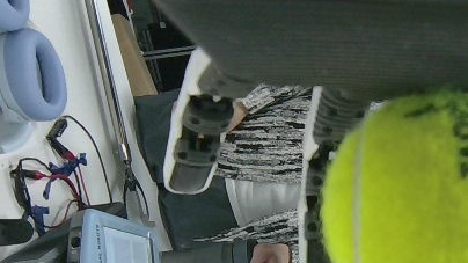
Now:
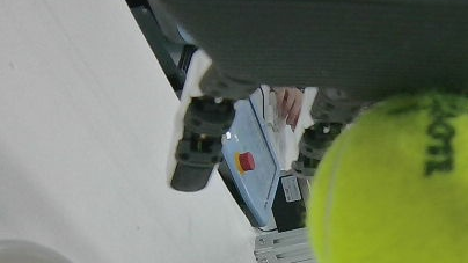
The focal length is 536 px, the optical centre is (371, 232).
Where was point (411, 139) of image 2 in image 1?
moved
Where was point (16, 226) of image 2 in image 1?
out of view
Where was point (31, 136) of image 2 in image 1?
out of view
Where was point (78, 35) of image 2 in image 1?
out of view
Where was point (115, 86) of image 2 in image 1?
out of view
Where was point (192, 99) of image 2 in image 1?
on the gripper
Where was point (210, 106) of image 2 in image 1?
on the gripper
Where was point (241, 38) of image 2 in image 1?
on the gripper
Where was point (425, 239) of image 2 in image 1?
moved
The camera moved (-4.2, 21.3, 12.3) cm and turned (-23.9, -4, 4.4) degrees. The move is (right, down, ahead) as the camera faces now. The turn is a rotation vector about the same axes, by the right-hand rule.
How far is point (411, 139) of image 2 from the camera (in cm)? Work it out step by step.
In image 1: it moved, so can't triangulate
Depth ≈ 10.4 cm
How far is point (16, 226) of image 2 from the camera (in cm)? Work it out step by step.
In image 1: out of view, so can't triangulate
Depth ≈ 29.5 cm
